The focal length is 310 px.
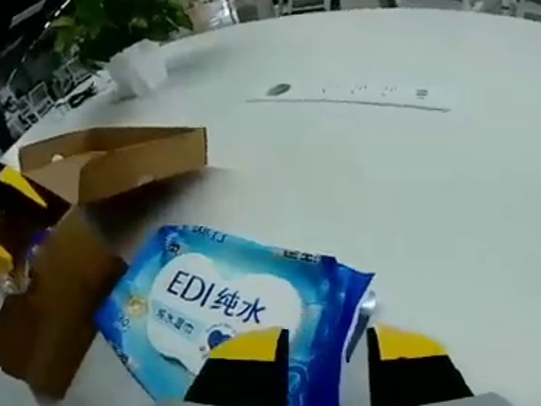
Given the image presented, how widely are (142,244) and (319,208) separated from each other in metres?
0.18

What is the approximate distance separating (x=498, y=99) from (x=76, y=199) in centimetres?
45.8

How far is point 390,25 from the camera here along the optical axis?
1.896ft

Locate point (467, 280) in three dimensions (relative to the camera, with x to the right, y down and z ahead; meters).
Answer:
(0.127, 0.053, 0.165)

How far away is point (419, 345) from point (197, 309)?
0.13 meters

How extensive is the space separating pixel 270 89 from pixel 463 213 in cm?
35.3

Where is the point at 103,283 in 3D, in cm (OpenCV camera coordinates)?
(-14.9, 6.9, 23.4)

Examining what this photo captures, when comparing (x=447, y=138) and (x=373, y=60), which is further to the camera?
(x=373, y=60)

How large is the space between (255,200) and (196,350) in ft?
0.51

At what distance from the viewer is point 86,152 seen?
1.520ft

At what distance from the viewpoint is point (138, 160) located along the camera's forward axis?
245 mm

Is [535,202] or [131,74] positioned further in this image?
[131,74]

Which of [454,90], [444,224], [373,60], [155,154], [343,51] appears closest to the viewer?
[444,224]

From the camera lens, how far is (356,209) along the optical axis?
0.786ft

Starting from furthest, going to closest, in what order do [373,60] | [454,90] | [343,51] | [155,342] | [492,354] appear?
[343,51], [373,60], [454,90], [155,342], [492,354]

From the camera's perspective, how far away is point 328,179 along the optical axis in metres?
0.27

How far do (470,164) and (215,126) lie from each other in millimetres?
327

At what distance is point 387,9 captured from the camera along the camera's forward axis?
0.70 meters

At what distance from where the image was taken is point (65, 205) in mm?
241

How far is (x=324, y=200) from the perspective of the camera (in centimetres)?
25.6

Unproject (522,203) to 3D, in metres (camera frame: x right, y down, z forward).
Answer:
(0.200, 0.002, 0.184)

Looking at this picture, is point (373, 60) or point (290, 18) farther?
point (290, 18)

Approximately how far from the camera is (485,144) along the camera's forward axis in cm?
24.1
